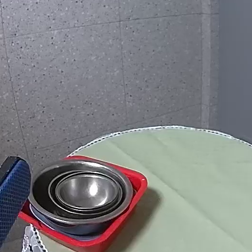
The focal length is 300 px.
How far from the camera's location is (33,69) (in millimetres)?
1435

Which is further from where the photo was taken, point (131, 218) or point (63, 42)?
point (63, 42)

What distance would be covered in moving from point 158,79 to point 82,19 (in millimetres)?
658

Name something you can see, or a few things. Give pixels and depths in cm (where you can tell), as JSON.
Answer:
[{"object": "red bin", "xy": [105, 240]}, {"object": "nested steel bowls", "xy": [80, 195], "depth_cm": 67.8}, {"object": "table", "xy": [200, 221], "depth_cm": 68.6}]

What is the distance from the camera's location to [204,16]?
1.73 m

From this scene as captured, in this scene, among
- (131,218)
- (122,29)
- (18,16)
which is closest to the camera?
(131,218)

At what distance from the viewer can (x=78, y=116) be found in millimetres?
1684

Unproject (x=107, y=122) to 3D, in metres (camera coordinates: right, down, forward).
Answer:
(-0.110, -0.019, 1.807)

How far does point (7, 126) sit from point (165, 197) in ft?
3.39

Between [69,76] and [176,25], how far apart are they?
76.1 cm

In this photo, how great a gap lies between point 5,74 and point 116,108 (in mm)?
708

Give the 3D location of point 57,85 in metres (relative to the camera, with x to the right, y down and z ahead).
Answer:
(-0.366, -0.204, 1.541)

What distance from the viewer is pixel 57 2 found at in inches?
53.15

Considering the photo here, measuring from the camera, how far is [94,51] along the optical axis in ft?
5.16

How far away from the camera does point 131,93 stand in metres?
1.81

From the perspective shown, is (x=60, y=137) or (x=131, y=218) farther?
(x=60, y=137)

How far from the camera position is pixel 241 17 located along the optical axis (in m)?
1.42

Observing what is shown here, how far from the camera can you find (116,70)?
66.68 inches
